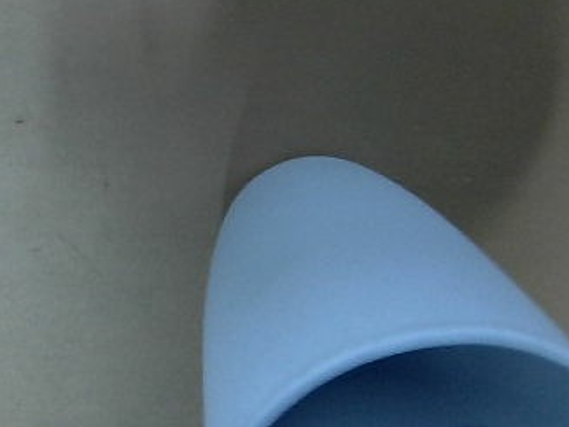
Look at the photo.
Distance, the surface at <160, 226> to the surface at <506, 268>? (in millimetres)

108 millimetres

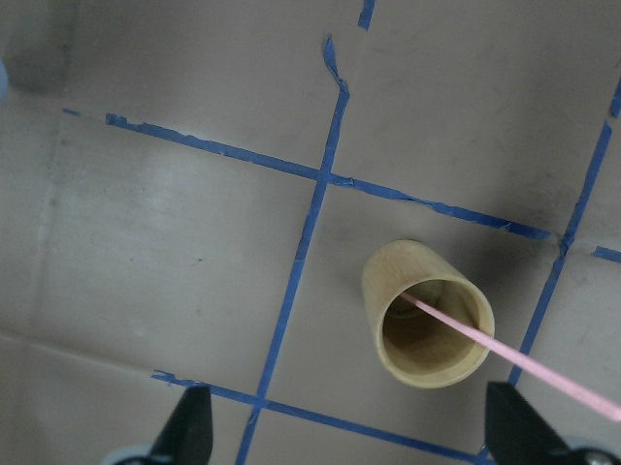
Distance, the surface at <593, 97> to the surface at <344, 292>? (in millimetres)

286 millimetres

